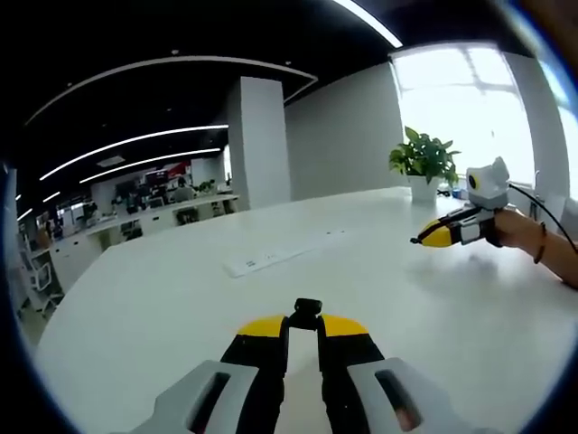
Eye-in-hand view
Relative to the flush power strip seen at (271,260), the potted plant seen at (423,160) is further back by 320 millimeters.
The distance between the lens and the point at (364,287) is 212 millimeters.
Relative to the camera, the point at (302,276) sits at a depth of 253 millimeters.
